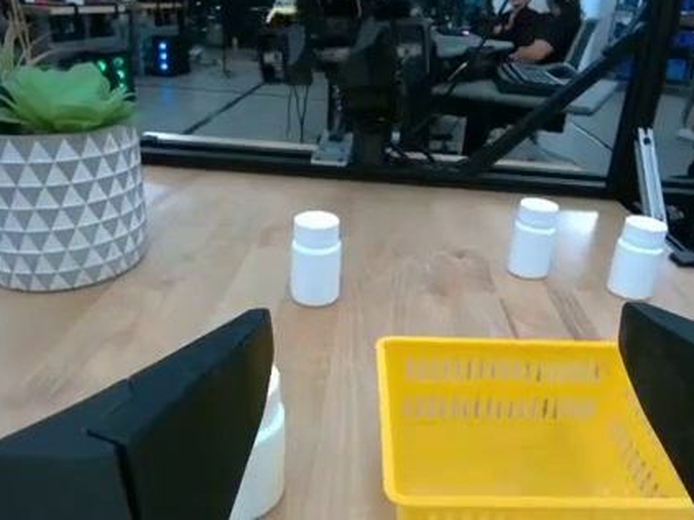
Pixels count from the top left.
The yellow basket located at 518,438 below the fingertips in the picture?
Yes.

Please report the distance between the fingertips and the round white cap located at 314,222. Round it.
My estimate: 12 in.

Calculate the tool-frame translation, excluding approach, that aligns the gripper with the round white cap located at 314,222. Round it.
The gripper should go 3 in left and 3 in down.

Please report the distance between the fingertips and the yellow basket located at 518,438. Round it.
My estimate: 9 in.

